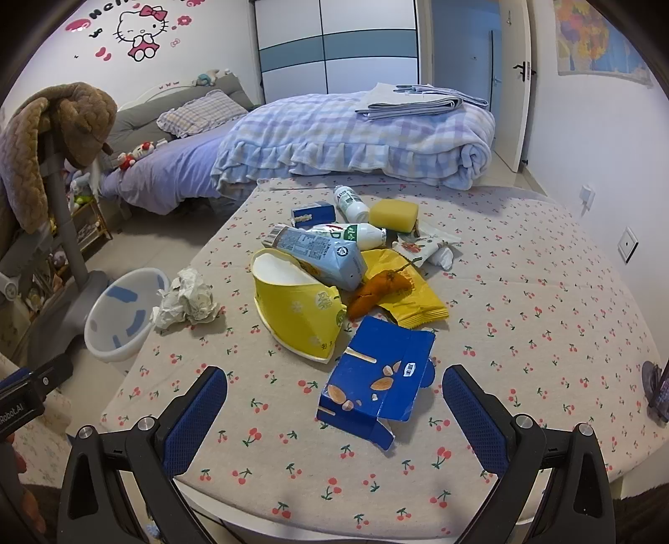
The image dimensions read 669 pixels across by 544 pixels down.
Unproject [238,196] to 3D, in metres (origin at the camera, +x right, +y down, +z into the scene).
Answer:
(-0.293, -0.292, 0.690)

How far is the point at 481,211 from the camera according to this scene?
1.359 ft

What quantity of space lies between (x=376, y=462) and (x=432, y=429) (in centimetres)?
5.2

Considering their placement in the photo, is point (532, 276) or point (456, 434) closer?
point (456, 434)

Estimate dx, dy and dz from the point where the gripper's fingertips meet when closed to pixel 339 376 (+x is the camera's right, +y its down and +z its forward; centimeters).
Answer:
(0.1, 2.8, 6.7)

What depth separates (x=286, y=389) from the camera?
211 mm

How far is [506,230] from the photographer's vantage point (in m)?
0.37

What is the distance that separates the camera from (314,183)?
1.653 ft

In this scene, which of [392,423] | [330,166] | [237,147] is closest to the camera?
[392,423]

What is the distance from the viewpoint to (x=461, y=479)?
142mm

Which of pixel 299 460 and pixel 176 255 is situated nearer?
pixel 299 460

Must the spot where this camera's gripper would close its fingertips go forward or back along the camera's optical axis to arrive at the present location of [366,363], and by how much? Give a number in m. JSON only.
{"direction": "forward", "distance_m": 0.075}

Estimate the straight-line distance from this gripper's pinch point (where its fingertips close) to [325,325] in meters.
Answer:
0.09

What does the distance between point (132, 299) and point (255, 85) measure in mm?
2855

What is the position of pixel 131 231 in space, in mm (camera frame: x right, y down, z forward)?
(-1273, -396, 1197)

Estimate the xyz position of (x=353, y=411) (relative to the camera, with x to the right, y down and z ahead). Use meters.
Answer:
(0.012, 0.086, 0.177)

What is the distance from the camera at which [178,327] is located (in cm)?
26.4

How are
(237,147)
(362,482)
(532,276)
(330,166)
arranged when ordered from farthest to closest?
(237,147)
(330,166)
(532,276)
(362,482)

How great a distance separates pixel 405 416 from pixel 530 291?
24.9 centimetres

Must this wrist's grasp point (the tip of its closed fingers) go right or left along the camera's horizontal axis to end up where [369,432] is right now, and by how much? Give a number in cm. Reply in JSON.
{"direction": "right", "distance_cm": 2.4}

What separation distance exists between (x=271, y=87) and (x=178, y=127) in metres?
1.47

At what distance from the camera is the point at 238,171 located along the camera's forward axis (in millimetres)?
573

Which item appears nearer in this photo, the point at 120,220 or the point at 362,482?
the point at 362,482

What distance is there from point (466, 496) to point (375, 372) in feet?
0.43

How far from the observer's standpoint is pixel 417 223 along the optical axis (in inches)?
14.20

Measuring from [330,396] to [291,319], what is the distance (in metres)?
0.07

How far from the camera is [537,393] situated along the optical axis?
0.586 ft
